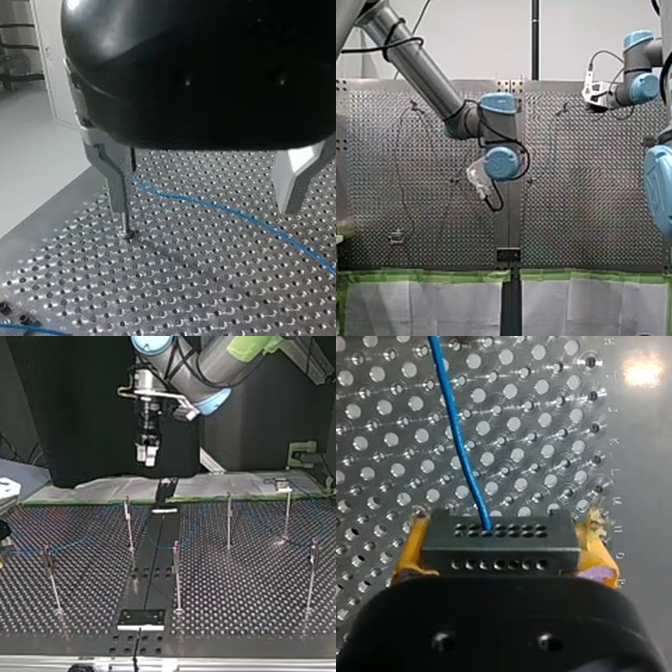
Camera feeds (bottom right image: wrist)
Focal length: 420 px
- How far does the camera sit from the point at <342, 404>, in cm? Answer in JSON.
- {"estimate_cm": 26.4}
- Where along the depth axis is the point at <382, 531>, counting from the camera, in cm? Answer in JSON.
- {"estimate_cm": 29.1}
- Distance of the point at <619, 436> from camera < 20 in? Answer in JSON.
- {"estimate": true}
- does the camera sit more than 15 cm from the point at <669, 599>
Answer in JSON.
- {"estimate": true}
